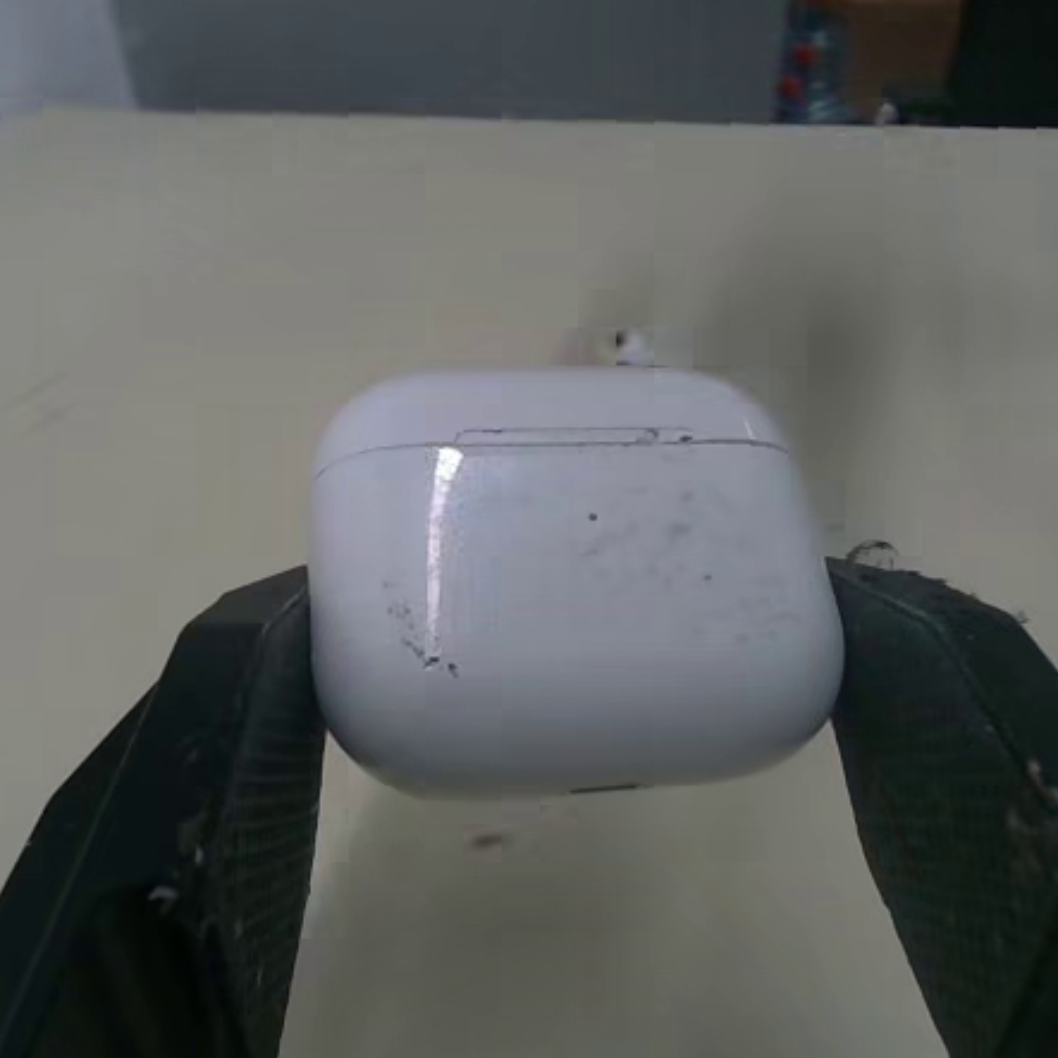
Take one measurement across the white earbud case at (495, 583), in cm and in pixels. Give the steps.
Physical span ≈ 4.7 cm
Edges: (308, 592), (824, 568)
Span in pixels = sqrt((824 - 308)^2 + (592 - 568)^2) = 517 px
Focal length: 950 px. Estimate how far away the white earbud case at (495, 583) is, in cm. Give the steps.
Distance from the camera = focal length * physical span / span in pixels = 950 * 4.7 / 517 = 8.6 cm
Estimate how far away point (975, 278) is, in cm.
34.3
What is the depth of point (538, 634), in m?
0.079
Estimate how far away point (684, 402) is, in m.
0.094
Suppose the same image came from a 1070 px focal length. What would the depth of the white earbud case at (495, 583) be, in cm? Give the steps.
Distance from the camera = focal length * physical span / span in pixels = 1070 * 4.7 / 517 = 9.7 cm
